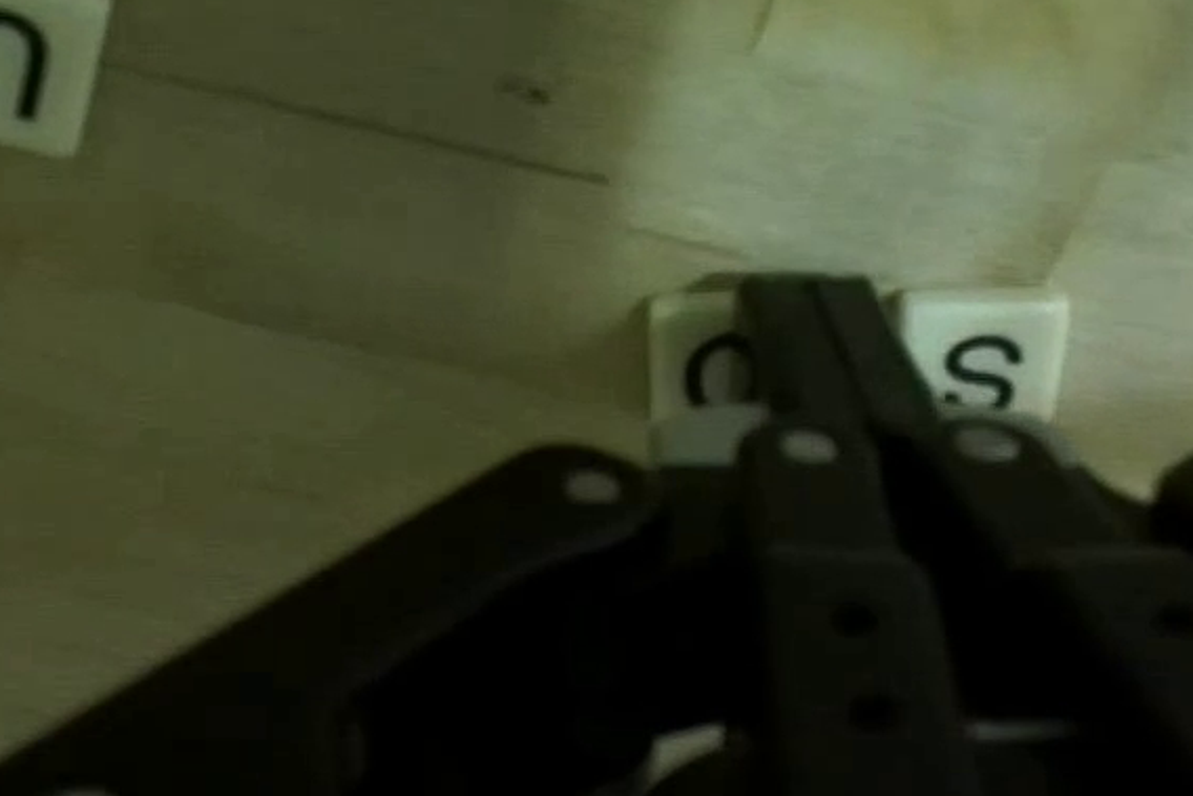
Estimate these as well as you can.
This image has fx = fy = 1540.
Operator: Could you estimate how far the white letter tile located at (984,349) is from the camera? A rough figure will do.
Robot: 175 mm
